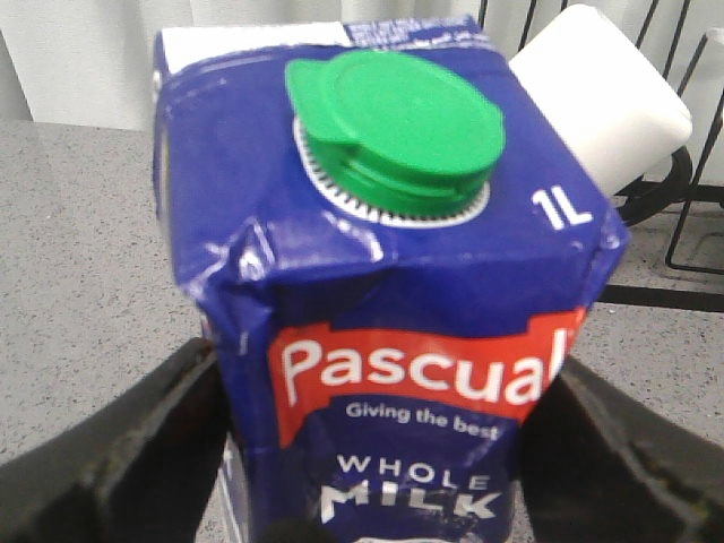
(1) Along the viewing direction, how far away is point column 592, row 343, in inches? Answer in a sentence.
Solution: The camera is separated from point column 592, row 343 by 13 inches.
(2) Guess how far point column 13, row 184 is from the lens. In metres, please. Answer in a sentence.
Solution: Point column 13, row 184 lies at roughly 0.45 metres from the camera.
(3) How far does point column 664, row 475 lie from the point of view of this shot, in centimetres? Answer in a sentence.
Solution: Point column 664, row 475 lies at roughly 7 centimetres from the camera.
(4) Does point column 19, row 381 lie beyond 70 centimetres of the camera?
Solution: No.
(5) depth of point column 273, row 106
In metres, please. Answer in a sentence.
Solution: The depth of point column 273, row 106 is 0.08 metres.
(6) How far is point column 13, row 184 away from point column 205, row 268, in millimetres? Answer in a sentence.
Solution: Between point column 13, row 184 and point column 205, row 268, the distance is 467 millimetres.
